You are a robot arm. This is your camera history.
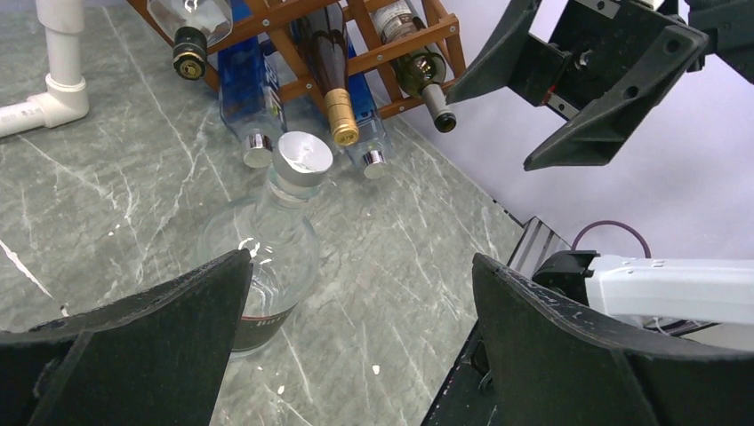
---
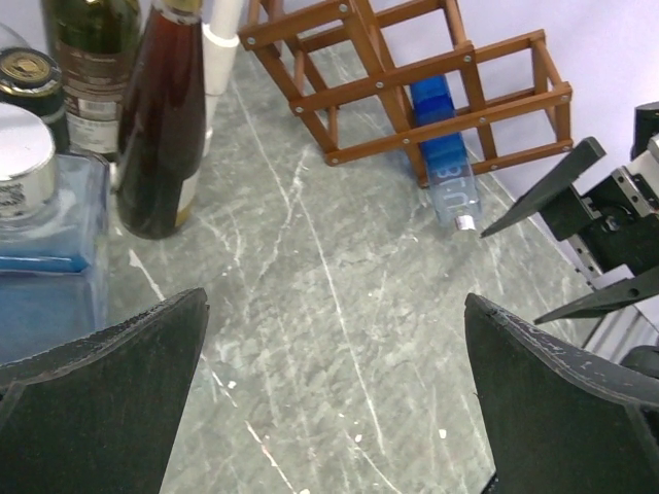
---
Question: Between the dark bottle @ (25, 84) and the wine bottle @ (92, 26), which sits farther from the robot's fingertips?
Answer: the wine bottle

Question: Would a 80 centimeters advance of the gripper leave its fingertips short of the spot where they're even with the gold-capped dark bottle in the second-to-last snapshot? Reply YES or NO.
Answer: NO

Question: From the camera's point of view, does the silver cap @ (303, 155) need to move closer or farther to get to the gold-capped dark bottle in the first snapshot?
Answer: farther

